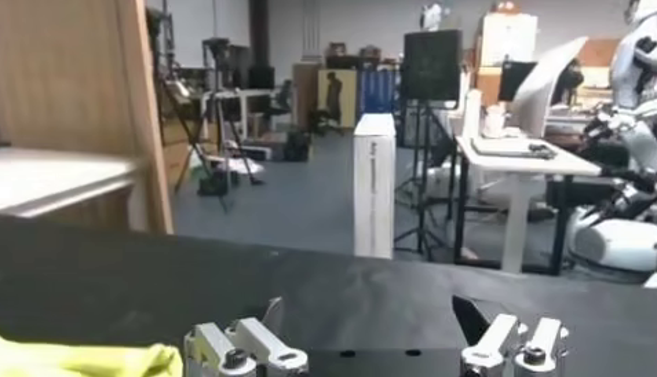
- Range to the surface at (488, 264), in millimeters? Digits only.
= 2345
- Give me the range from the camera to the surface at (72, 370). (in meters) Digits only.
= 0.390
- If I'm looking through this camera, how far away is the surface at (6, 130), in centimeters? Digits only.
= 169.1
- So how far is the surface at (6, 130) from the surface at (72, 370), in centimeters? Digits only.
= 165.2
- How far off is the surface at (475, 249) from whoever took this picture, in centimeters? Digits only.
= 276.2
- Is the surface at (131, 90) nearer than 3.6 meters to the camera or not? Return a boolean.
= true
